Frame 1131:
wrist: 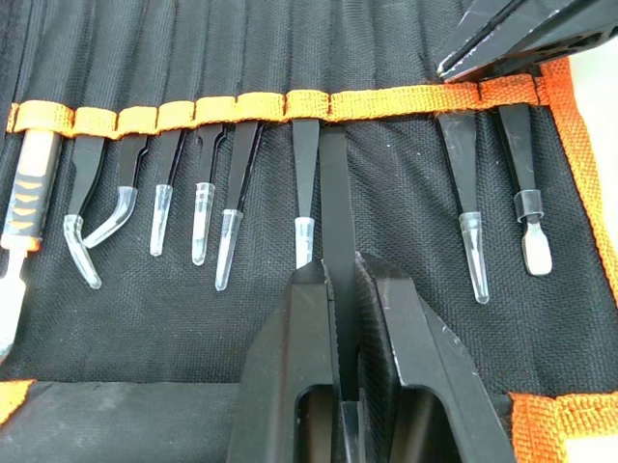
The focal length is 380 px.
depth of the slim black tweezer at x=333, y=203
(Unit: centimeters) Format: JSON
{"result_cm": 11.6}

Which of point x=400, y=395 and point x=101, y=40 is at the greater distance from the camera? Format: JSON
{"result": "point x=101, y=40"}

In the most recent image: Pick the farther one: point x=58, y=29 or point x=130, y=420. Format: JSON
{"result": "point x=58, y=29"}

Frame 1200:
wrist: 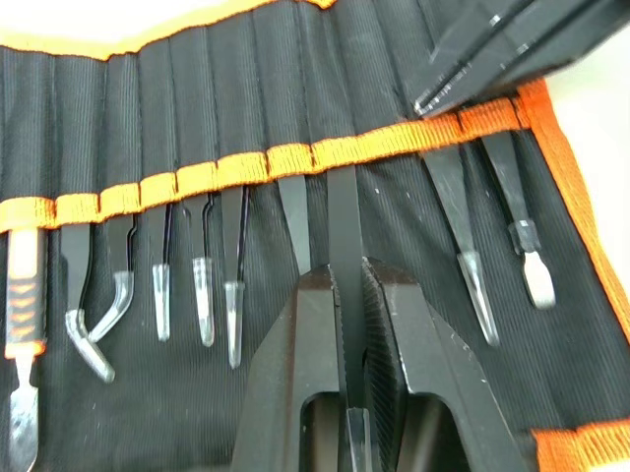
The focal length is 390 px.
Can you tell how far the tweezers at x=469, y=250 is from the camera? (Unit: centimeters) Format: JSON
{"result_cm": 10.7}

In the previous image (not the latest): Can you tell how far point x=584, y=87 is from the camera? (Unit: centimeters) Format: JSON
{"result_cm": 11.4}

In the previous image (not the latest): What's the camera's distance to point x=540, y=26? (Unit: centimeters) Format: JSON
{"result_cm": 9.7}

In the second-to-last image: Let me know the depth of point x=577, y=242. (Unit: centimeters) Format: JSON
{"result_cm": 9.9}

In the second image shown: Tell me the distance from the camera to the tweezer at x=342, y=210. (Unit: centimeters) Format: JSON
{"result_cm": 11.7}

